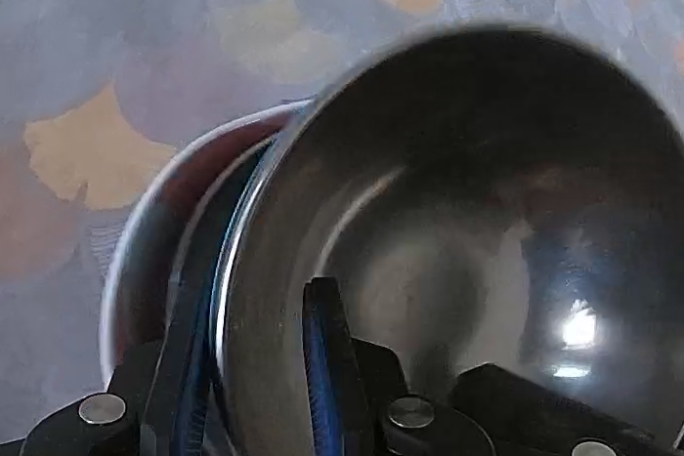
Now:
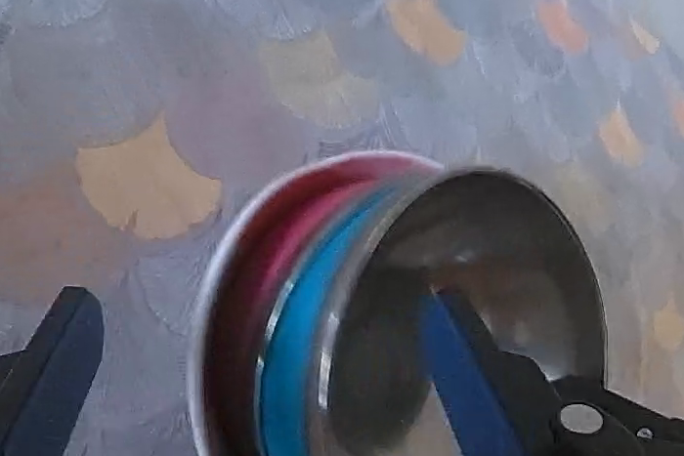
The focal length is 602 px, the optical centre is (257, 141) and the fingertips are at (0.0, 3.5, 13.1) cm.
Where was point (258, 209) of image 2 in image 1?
[176, 168]
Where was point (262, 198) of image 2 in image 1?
[180, 158]
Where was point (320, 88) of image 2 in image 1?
[281, 45]
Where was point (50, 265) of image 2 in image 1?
out of view
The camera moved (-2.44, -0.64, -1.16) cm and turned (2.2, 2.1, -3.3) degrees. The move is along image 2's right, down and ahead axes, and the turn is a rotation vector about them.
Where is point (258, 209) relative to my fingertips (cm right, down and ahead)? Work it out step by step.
Same point in image 1: (176, 168)
Lens distortion: small
With the camera's turn undone = (176, 168) rotated by (-2.2, -2.1, 3.3) degrees = (151, 186)
Disparity in x = 151 - 258 = -107 px
Pixels from centre = 151 - 257 = -106 px
Depth = (focal length · move right - pixels from centre · move ahead) / disparity = (602 · (-2.44) - (-106) · (-1.16)) / (-107) = (-1468.88 - 122.96) / (-107) = -1591.84 / (-107) = 14.9 cm
Right of the camera = (x - centre x) · depth / focal length = (258 - 257) · 14.9 / 602 = 0.0 cm
Down from the camera = (y - centre y) · depth / focal length = (209 - 141) · 14.9 / 602 = 1.7 cm
Offset = (right, down, depth) - fingertips = (0.0, 1.7, 14.9) - (0.0, 3.5, 13.1) = (0.0, -1.8, 1.8) cm
Would the fingertips close on that exact spot? no
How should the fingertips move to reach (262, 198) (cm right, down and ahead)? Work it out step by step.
Same point in image 1: (180, 158)
Lens distortion: small
With the camera's turn undone = (180, 158) rotated by (-2.2, -2.1, 3.3) degrees = (156, 176)
Disparity in x = 156 - 262 = -106 px
Pixels from centre = 156 - 257 = -101 px
Depth = (focal length · move right - pixels from centre · move ahead) / disparity = (602 · (-2.44) - (-101) · (-1.16)) / (-106) = (-1468.88 - 117.16) / (-106) = -1586.04 / (-106) = 15.0 cm
Right of the camera = (x - centre x) · depth / focal length = (262 - 257) · 15.0 / 602 = 0.1 cm
Down from the camera = (y - centre y) · depth / focal length = (198 - 141) · 15.0 / 602 = 1.4 cm
Offset = (right, down, depth) - fingertips = (0.1, 1.4, 15.0) - (0.0, 3.5, 13.1) = (0.1, -2.1, 1.9) cm
Would the fingertips close on that exact spot? no
